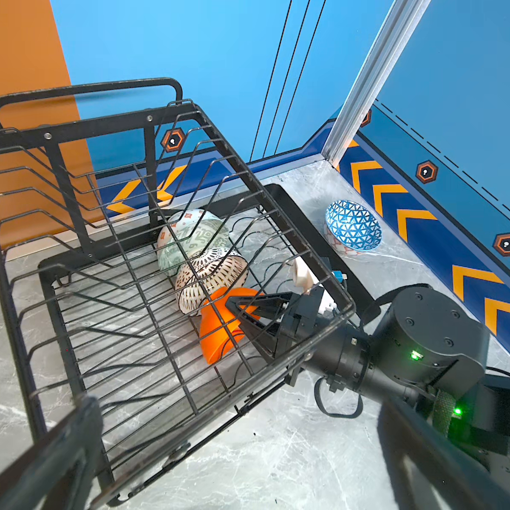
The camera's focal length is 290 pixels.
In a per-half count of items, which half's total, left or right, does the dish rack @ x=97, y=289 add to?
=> left
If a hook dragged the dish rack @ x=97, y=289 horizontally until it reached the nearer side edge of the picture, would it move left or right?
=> left
